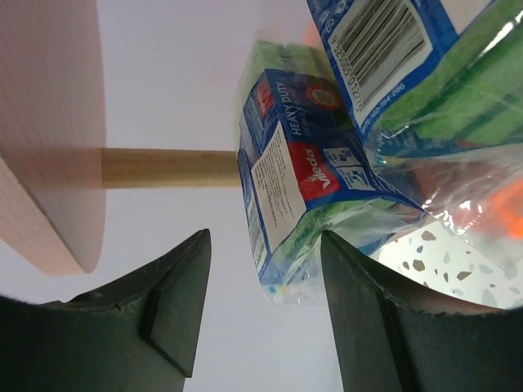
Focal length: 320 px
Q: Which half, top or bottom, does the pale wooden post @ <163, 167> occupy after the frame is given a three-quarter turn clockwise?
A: bottom
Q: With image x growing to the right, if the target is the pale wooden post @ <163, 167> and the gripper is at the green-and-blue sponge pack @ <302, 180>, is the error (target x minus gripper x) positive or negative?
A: negative
